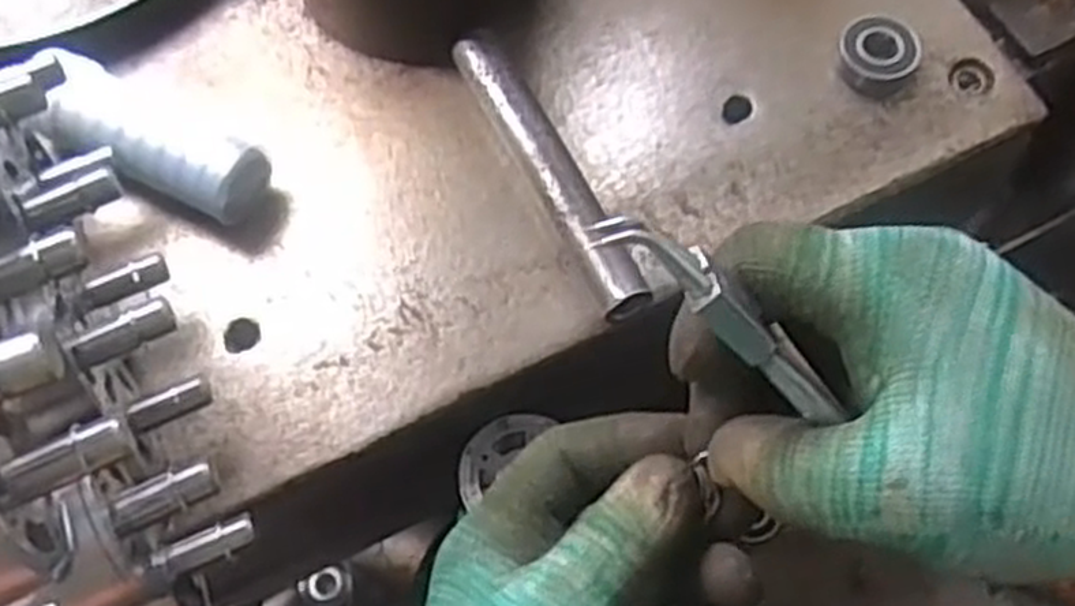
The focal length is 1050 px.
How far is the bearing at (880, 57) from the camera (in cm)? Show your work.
Endpoints: (839, 57), (921, 57)
True span ≈ 3.6 cm
Span in pixels = 921 − 839 = 82 px
Distance = focal length × true span ÷ span in pixels = 1050 × 3.6 ÷ 82 = 46.1 cm
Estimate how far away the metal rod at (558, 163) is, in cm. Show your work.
Endpoints: (469, 35), (634, 313)
True span ≈ 13.1 cm
Span in pixels = √((634 − 469)² + (313 − 35)²) = 323 px
Distance = focal length × true span ÷ span in pixels = 1050 × 13.1 ÷ 323 = 42.6 cm
